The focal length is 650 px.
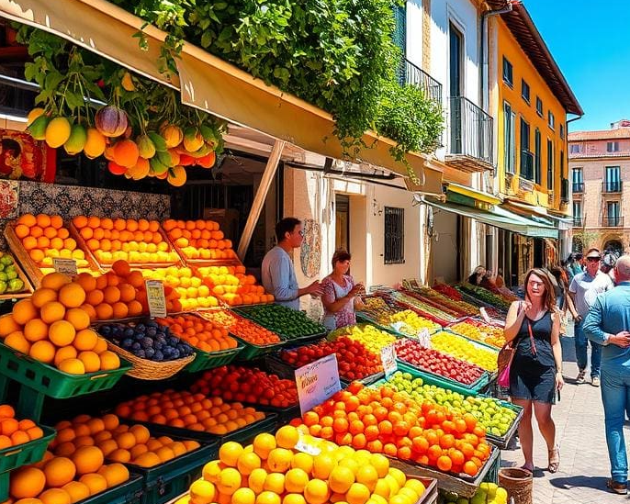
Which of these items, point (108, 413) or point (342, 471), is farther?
point (108, 413)

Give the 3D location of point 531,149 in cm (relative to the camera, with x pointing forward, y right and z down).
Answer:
(2269, 766, -364)

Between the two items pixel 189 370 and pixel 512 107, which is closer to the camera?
pixel 189 370

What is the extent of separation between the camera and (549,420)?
19.1ft

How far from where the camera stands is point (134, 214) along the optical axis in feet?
21.6

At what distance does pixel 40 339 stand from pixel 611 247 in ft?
203

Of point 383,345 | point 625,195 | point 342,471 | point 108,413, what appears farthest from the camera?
point 625,195

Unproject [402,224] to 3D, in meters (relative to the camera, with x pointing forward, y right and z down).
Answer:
(12.44, 1.68, -0.53)

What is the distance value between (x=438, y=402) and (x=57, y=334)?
3.06m

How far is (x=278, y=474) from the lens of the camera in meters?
2.89

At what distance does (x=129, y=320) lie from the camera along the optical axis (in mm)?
4354

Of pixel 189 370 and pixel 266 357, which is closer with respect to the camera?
pixel 189 370

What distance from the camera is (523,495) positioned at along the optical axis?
14.7ft

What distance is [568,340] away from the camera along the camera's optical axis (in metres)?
15.6

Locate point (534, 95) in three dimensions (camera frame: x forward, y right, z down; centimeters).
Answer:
(2338, 803, -573)

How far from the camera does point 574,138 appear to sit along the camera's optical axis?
5954 centimetres

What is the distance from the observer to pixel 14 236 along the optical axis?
513cm

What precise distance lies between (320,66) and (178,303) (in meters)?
2.28

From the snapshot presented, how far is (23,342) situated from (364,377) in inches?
113

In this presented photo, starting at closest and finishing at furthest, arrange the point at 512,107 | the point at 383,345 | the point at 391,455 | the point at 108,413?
the point at 391,455, the point at 108,413, the point at 383,345, the point at 512,107

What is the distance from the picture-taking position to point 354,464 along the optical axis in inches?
115

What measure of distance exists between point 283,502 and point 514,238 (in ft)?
74.0

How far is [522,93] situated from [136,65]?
2010 cm
